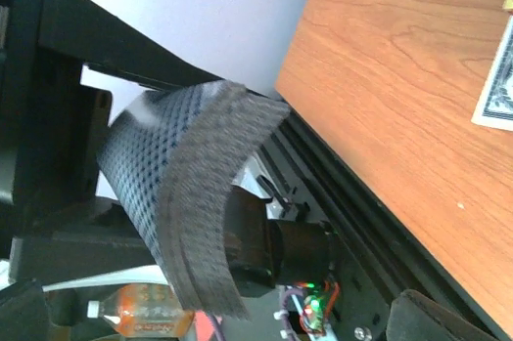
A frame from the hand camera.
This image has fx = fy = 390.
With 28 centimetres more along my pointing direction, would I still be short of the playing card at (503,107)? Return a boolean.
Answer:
false
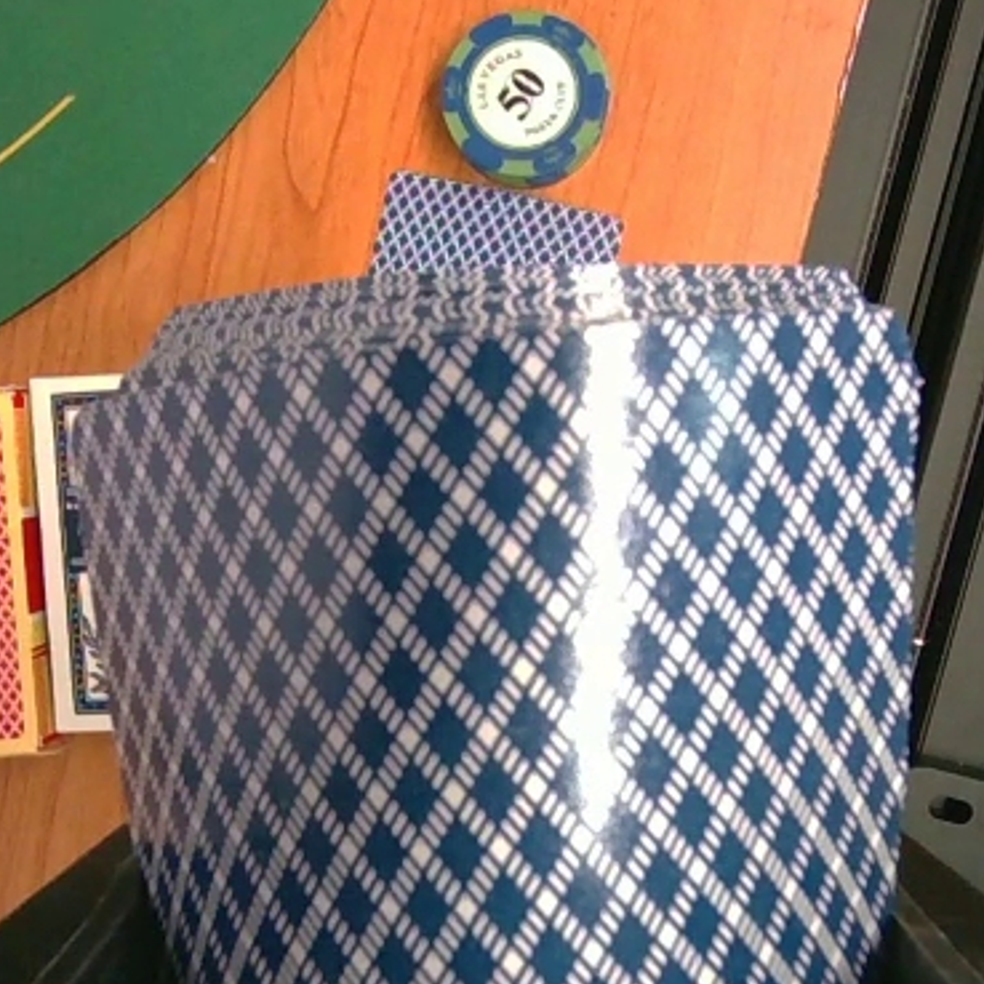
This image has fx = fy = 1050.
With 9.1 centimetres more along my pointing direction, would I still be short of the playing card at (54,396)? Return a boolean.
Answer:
true
